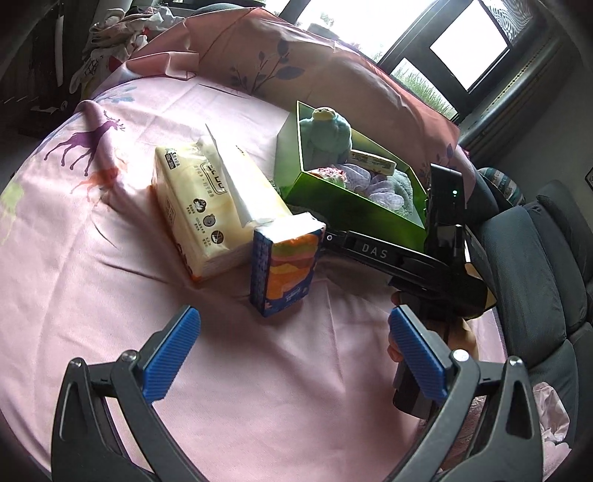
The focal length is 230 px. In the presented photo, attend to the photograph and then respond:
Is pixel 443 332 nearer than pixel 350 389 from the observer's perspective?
Yes

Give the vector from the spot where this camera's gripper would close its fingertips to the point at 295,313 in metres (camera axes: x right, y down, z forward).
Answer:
(-0.001, 0.027, 0.061)

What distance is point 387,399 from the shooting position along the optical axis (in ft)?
0.582

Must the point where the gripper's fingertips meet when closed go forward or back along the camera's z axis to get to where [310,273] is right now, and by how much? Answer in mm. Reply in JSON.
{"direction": "forward", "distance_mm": 52}

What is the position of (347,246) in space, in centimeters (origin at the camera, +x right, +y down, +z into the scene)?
(3.6, 0.2, 15.9)

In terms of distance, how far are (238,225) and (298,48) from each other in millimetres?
505

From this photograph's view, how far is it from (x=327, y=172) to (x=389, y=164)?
135 millimetres

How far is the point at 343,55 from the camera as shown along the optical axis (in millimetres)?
423

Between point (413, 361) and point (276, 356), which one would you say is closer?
point (413, 361)

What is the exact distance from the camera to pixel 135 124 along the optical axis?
0.206 meters

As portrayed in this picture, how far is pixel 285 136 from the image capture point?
293mm

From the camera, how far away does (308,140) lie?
0.278 m

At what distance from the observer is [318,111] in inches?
10.35

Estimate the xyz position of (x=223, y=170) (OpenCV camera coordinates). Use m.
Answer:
(-0.055, -0.053, 0.156)

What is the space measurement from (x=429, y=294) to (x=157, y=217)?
223mm

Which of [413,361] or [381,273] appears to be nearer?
[413,361]

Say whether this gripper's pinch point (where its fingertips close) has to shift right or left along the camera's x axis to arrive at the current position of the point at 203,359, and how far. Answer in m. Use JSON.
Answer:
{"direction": "left", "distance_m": 0.065}

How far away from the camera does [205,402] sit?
11.5 cm

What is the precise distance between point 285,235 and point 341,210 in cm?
10.9

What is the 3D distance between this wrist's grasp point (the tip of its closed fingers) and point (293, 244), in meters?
0.037

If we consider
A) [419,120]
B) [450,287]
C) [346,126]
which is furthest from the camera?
[419,120]

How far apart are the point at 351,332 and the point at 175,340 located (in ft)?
0.566

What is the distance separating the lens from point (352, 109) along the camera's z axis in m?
0.495

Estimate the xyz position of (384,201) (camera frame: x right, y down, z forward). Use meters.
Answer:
(0.113, -0.054, 0.278)

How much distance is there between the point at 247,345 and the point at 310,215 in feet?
0.361

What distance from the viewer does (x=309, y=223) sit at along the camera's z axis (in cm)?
16.4

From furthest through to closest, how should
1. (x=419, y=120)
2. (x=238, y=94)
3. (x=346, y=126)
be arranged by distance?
(x=419, y=120) > (x=238, y=94) > (x=346, y=126)
